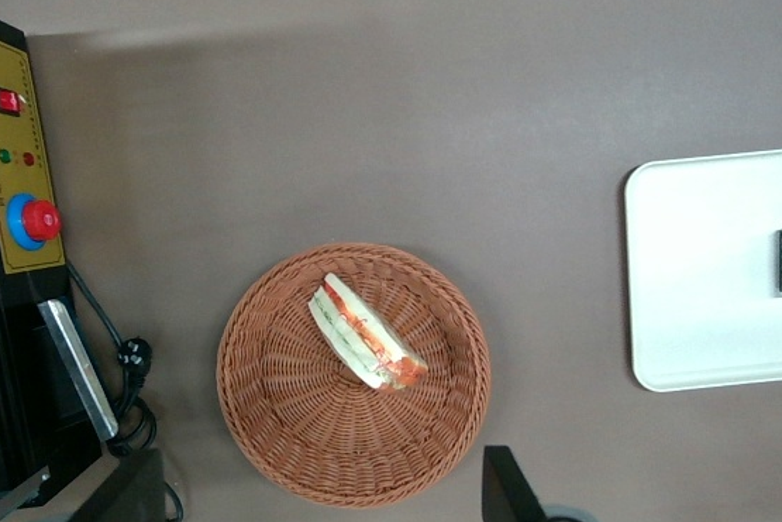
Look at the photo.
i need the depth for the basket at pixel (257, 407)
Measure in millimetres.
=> 618 mm.
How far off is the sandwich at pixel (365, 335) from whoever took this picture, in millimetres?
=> 532 mm.
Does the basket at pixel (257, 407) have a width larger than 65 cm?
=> No.
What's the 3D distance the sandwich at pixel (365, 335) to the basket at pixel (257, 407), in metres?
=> 0.179 m.
